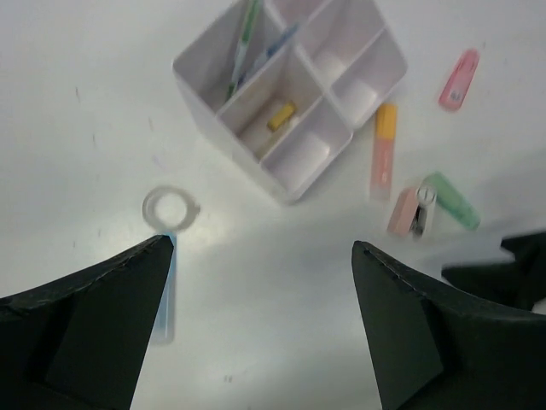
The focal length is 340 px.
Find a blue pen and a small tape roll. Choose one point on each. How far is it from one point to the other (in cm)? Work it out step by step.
Blue pen: pixel (264, 57), depth ≈ 30.0 cm
Small tape roll: pixel (158, 192), depth ≈ 37.1 cm
Offset in the image plane ≈ 16.8 cm
Depth offset = 37.1 - 30.0 = 7.1 cm
Straight-line distance = √(offset in the image plane² + depth offset²) = √(16.8² + 7.1²) = 18.2 cm
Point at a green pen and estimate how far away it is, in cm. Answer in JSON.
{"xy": [249, 23], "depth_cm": 28.3}
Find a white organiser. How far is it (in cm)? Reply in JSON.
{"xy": [327, 90], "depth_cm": 30.5}
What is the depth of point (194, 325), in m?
0.365
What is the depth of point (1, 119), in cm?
36.2
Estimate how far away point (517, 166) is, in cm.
42.4
